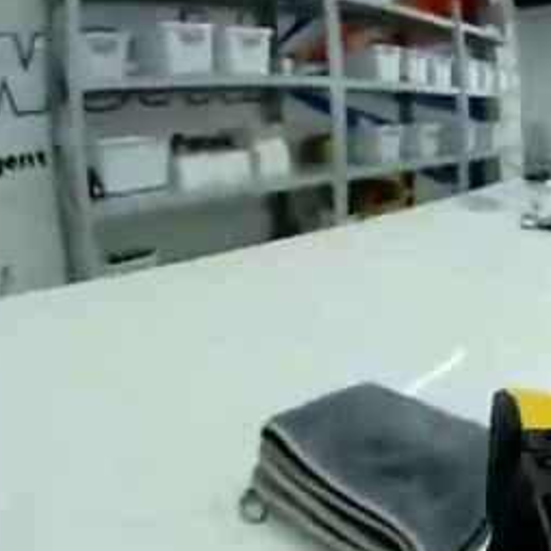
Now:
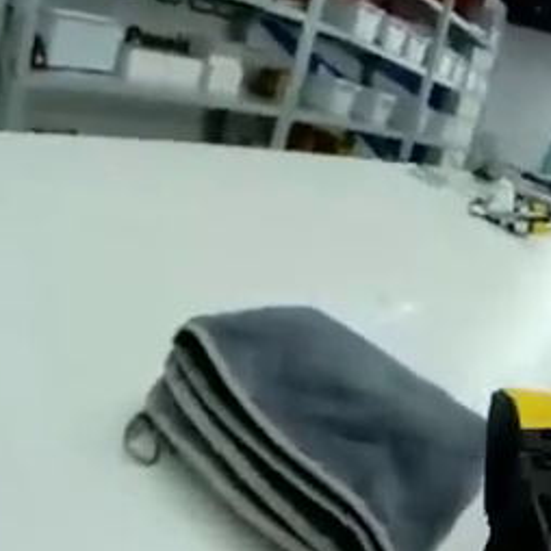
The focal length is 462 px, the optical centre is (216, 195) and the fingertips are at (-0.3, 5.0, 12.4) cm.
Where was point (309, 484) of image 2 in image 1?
[364, 514]
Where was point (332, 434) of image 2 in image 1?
[377, 477]
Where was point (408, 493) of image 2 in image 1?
[439, 505]
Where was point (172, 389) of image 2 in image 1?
[266, 469]
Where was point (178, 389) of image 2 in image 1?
[270, 468]
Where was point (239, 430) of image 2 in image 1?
[314, 487]
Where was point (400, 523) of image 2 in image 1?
[431, 528]
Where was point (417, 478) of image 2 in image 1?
[446, 493]
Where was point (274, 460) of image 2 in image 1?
[339, 503]
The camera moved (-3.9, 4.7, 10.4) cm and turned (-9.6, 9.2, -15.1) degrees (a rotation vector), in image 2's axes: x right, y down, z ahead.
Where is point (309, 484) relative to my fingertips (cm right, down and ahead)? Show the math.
Same point in image 1: (364, 514)
Lens distortion: large, but it mostly cancels out here
With the camera's turn undone = (364, 514) rotated by (9.6, -9.2, 15.1) degrees = (209, 420)
Shift in x = 209 - 309 = -100 px
Pixels from centre = 209 - 216 = -7 px
Depth = (focal length * move right - pixels from centre * move ahead) / shift = (462 * (-3.9) - (-7) * 10.4) / (-100) = (-1801.8 - (-72.8)) / (-100) = -1729 / (-100) = 17.3 cm
Right of the camera ~ 4.1 cm
Down from the camera ~ 12.9 cm
From the fingertips = (right, down, depth) - fingertips = (4.1, 12.9, 17.3) - (-0.3, 5.0, 12.4) = (4.4, 7.9, 4.9) cm
Between the fingers? no
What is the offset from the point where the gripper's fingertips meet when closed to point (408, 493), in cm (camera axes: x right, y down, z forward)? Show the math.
Same point in image 1: (439, 505)
Lens distortion: large, but it mostly cancels out here
With the camera's turn undone = (439, 505) rotated by (9.6, -9.2, 15.1) degrees = (273, 424)
Shift in x = 273 - 408 = -135 px
Pixels from centre = 273 - 216 = 57 px
Depth = (focal length * move right - pixels from centre * move ahead) / shift = (462 * (-3.9) - 57 * 10.4) / (-135) = (-1801.8 - 592.8) / (-135) = -2394.6 / (-135) = 17.7 cm
Right of the camera ~ 9.4 cm
Down from the camera ~ 14.6 cm
From the fingertips = (right, down, depth) - fingertips = (9.4, 14.6, 17.7) - (-0.3, 5.0, 12.4) = (9.7, 9.6, 5.3) cm
Between the fingers? no
